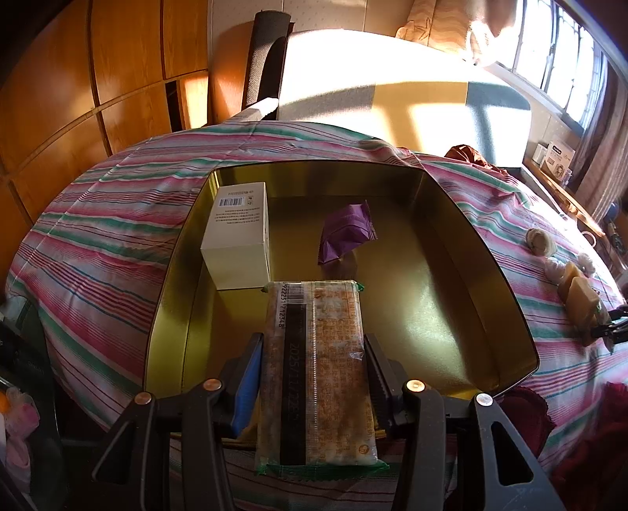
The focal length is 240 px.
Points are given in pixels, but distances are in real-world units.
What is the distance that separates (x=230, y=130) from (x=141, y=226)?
31.4 cm

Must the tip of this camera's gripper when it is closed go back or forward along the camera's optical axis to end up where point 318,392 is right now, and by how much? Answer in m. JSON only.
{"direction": "back", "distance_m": 0.036}

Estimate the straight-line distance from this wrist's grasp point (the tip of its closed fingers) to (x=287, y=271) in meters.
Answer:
0.108

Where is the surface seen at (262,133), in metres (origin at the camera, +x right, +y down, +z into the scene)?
(-0.104, -0.295, 0.436)

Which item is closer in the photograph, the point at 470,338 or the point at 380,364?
the point at 380,364

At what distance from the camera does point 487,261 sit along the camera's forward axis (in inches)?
7.45

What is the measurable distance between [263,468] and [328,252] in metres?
0.191

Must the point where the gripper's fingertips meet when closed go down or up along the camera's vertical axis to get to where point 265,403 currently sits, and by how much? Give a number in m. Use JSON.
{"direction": "down", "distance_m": 0.019}

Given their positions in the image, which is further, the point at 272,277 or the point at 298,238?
the point at 298,238

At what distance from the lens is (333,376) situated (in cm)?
9.9

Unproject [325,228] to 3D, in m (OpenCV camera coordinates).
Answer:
(0.013, -0.045, 0.230)

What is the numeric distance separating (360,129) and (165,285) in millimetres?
949

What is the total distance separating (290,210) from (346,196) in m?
0.082

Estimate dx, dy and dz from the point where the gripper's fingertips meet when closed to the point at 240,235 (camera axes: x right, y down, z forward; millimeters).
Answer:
(-56, -65, 49)

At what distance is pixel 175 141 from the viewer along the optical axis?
0.447 meters

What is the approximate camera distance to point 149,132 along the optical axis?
70.4 centimetres

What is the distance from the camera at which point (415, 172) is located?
0.283 m

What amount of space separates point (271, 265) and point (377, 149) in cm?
34.1

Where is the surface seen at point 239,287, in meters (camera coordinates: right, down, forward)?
(-0.065, 0.011, 0.207)

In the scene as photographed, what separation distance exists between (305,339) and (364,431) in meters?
0.051

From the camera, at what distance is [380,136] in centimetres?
83.0

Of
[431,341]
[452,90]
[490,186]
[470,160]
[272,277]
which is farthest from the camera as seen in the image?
[452,90]

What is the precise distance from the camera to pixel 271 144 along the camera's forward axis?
1.348 feet

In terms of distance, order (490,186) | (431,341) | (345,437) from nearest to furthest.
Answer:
1. (345,437)
2. (431,341)
3. (490,186)

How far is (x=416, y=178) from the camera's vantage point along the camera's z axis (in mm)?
289

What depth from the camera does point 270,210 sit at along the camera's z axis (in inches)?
11.31

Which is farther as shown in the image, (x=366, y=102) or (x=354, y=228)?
(x=366, y=102)
